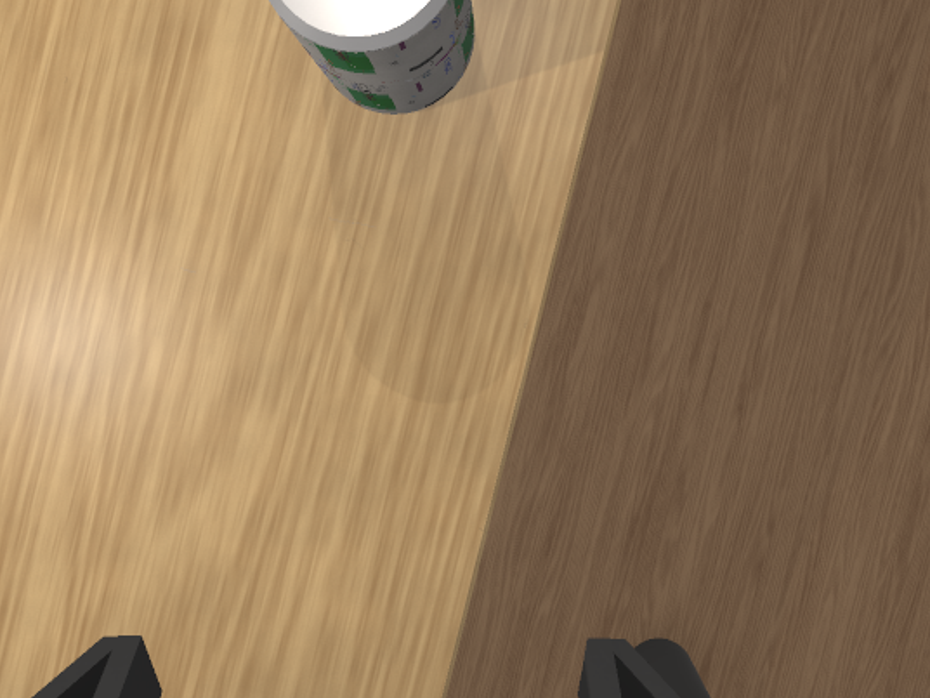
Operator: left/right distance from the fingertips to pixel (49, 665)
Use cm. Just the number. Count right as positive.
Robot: -18.6
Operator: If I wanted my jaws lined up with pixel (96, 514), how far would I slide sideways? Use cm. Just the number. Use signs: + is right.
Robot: -16.3
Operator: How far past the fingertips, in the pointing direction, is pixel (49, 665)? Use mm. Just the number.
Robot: 180
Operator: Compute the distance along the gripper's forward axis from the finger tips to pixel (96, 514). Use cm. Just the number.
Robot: 22.4
